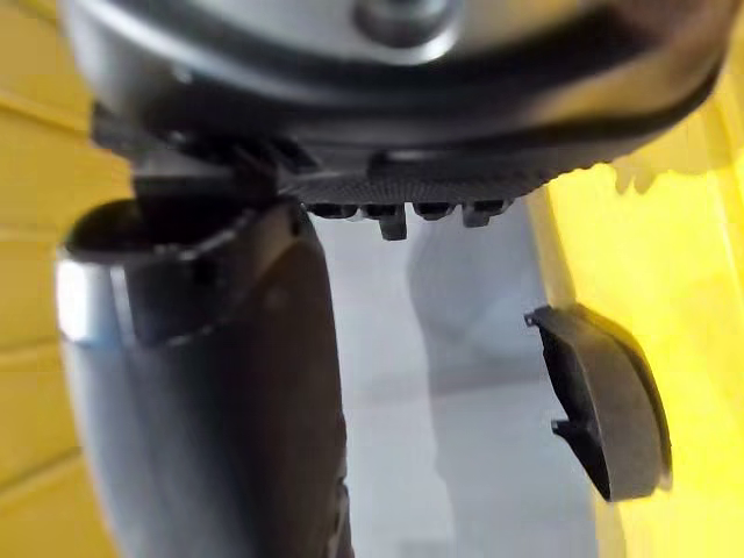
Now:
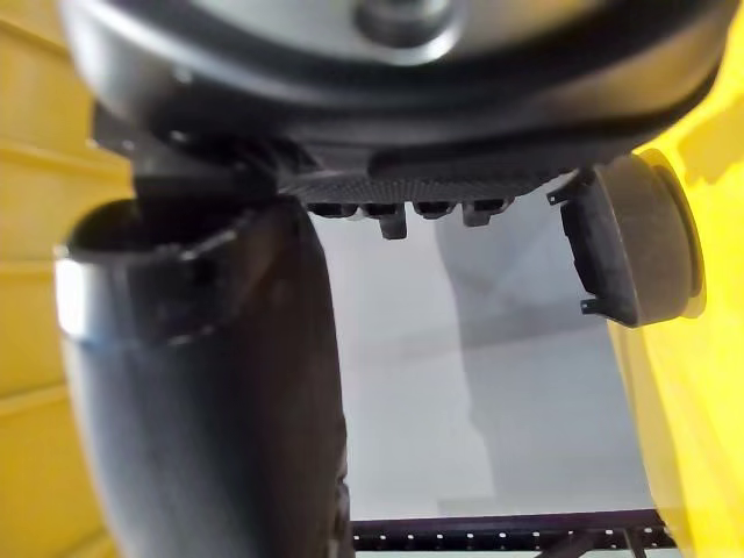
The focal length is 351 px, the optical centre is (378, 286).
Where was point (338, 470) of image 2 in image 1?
on the gripper
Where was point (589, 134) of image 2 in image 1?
on the gripper
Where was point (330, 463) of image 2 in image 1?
on the gripper
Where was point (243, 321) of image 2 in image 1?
on the gripper
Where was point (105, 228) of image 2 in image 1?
on the gripper
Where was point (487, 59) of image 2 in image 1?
on the gripper
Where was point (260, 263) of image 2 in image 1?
on the gripper
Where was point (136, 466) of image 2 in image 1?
moved
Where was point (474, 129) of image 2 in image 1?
on the gripper
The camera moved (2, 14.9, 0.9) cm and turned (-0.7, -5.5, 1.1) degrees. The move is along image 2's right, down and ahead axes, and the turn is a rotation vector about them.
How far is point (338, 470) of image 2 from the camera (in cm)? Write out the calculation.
Same point in image 1: it moves with the camera, so can't triangulate
Estimated depth ≈ 8.0 cm
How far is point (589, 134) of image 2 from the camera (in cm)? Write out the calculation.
Same point in image 1: it moves with the camera, so can't triangulate
Estimated depth ≈ 5.6 cm
